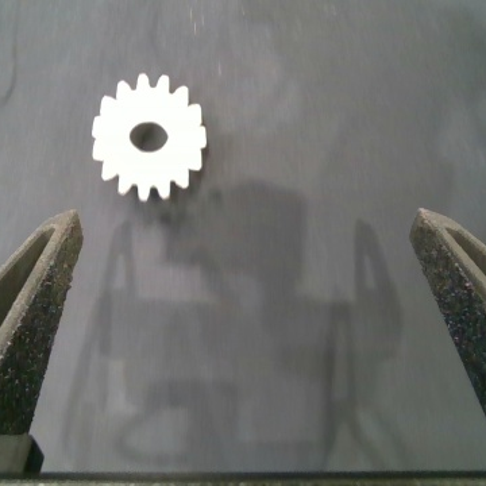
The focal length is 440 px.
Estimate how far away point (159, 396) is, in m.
0.20
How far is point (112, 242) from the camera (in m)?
0.19
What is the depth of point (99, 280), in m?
0.19
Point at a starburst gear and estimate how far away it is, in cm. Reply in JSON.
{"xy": [147, 127], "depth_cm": 16.4}
